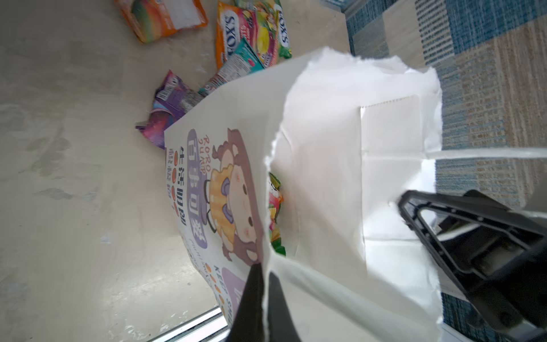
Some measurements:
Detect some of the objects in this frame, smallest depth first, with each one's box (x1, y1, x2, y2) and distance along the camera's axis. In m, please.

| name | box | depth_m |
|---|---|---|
| orange snack packet | [114, 0, 208, 43] | 0.347 |
| colorful candy bag | [136, 70, 203, 149] | 0.349 |
| colorful candy bag | [198, 38, 264, 97] | 0.409 |
| colorful candy bag | [216, 2, 257, 69] | 0.415 |
| colorful candy bag | [256, 9, 278, 68] | 0.450 |

